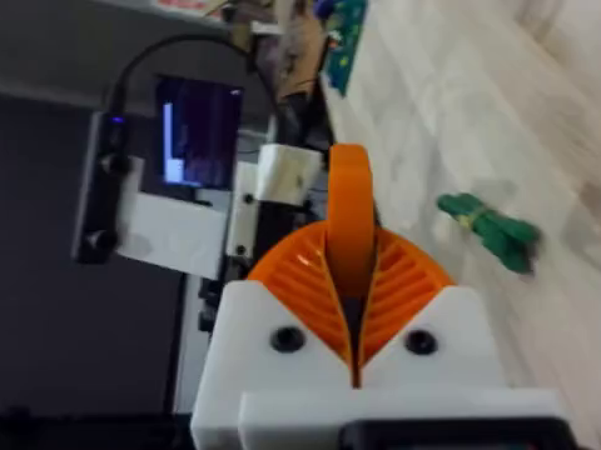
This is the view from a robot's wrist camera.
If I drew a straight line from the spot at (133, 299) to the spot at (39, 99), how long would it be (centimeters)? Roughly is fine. 183
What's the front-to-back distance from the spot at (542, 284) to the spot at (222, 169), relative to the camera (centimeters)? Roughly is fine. 188
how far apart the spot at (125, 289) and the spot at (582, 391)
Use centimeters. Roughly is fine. 262
